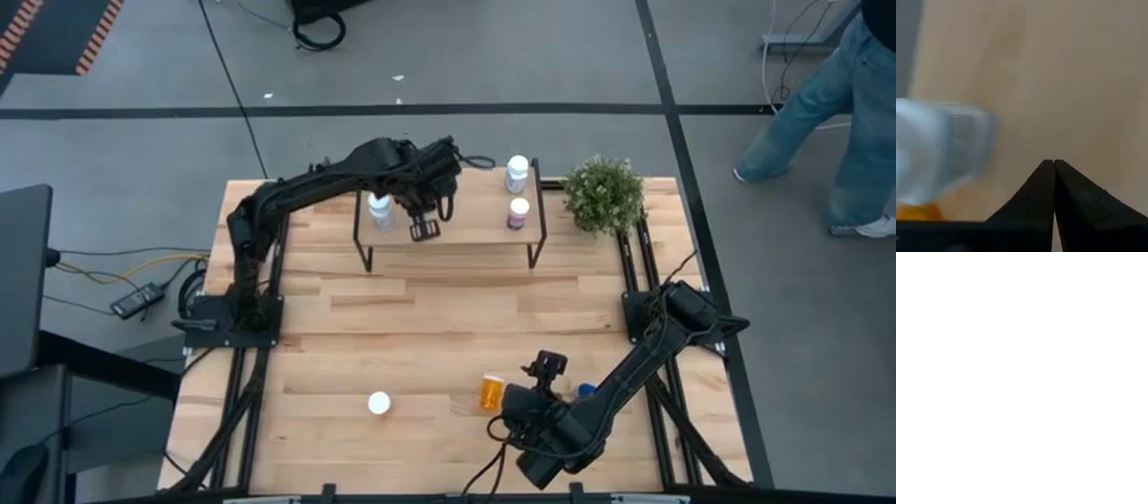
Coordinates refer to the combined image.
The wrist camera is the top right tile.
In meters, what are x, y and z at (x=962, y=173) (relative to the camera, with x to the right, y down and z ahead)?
(-0.030, 0.024, 0.130)

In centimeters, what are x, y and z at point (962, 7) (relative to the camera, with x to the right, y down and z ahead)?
(-3.6, -7.3, 15.9)

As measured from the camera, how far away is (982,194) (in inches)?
6.47

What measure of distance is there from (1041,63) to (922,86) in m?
0.080

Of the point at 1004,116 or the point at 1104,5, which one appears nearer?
the point at 1104,5

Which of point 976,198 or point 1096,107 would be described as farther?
point 976,198

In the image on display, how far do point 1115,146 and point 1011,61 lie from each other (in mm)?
78

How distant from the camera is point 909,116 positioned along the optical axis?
0.103 metres

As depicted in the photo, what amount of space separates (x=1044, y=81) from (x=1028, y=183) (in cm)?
8.2

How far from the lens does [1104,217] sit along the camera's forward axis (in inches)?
2.36

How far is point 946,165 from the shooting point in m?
0.109

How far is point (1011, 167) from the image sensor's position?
6.22 inches

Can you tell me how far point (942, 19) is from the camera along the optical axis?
0.536 feet

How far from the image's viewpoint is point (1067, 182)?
0.082 m

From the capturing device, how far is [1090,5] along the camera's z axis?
138 millimetres

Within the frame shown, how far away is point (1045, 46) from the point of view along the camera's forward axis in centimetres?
14.7

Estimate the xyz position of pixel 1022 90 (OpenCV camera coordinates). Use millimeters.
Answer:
(1, -21, 152)

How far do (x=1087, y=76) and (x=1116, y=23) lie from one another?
0.031 metres

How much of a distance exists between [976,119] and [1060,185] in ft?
0.219
